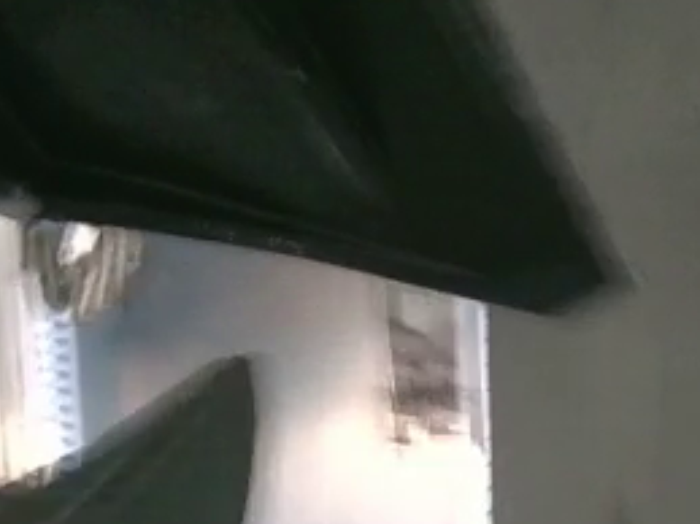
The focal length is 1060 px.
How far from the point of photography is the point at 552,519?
45.0cm

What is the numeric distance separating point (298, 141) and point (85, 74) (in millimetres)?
25

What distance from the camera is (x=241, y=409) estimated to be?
0.442 feet

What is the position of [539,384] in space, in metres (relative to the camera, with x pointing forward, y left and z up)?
(0.459, -0.083, -0.054)

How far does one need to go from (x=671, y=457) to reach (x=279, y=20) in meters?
0.332

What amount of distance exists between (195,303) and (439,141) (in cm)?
53.8

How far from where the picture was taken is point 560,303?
0.148m

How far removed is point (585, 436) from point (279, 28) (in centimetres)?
34.9

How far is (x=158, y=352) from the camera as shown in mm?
683

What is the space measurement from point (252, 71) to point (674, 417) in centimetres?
32.6

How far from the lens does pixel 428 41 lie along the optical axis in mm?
125

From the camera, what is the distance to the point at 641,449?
41.8 cm

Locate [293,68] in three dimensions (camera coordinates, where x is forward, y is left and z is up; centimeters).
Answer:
(12.6, 0.6, 2.2)

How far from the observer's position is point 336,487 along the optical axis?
562 millimetres

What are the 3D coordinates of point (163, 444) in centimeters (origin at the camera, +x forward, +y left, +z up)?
(10.9, 1.8, -1.8)

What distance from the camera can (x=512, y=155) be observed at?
5.26 inches

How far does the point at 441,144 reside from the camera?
0.133 metres
